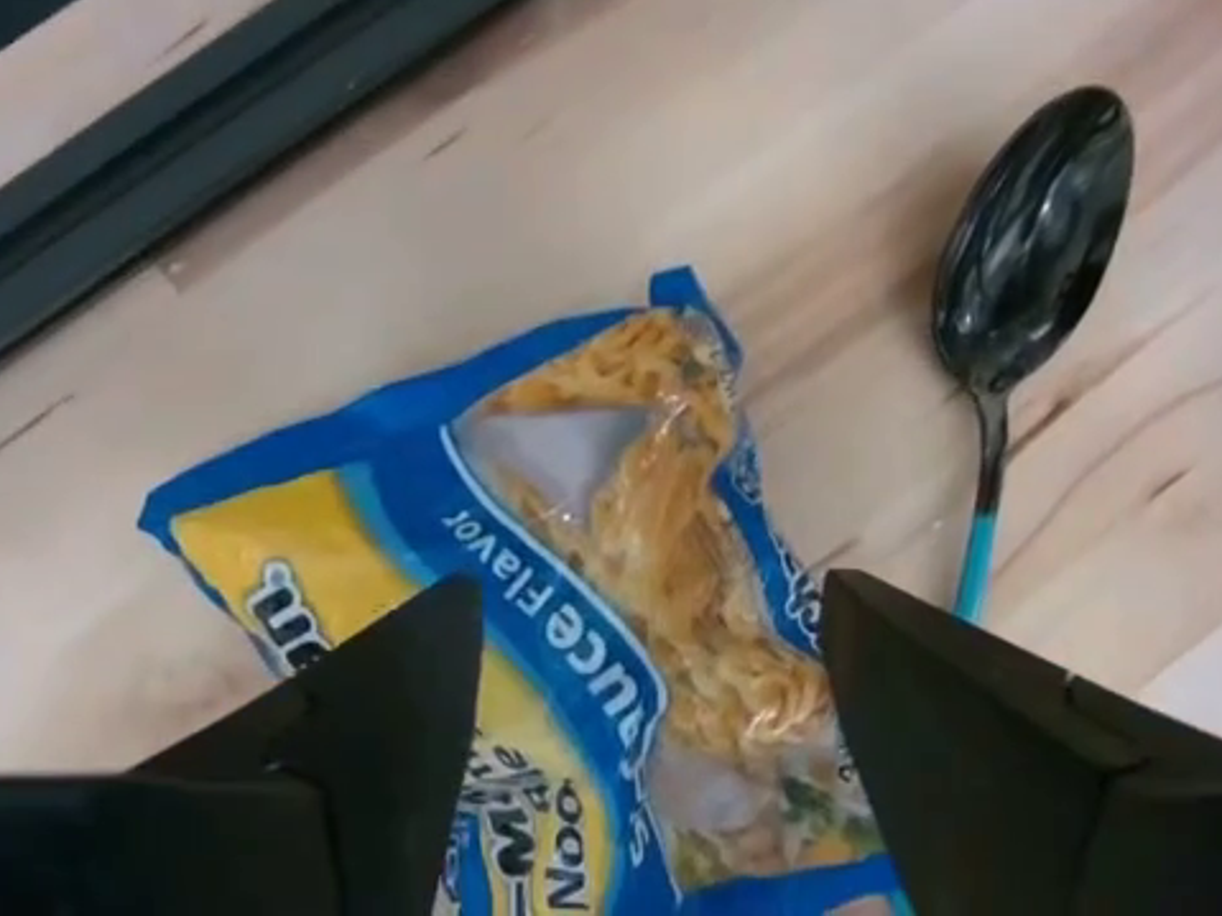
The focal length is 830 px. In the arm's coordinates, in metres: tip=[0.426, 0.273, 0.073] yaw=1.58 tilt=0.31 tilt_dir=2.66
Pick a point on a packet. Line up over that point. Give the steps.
Packet: pixel (611, 572)
Spot straight below the gripper: (628, 568)
Error right in the picture ≈ -0.003 m
Error up in the picture ≈ 0.000 m
Picture right, in the arm's axes = (cos(yaw), sin(yaw)) = (cos(1.58), sin(1.58)) = (-0.009, 1.000)
Picture up, in the arm's axes = (-sin(yaw), cos(yaw)) = (-1.000, -0.009)
Move = error right * picture right + error up * picture up = -0.003 * (-0.009, 1.000) + 0.000 * (-1.000, -0.009) = (0.000, -0.003) m
Target = tip + move = (0.426, 0.273) + (0.000, -0.003) = (0.426, 0.270) m
Length of the move = sqrt(0.000^2 + (-0.003)^2) = 0.003 m
Lined up before the move (within 0.02 m)? 0.003 < 0.02, so yes
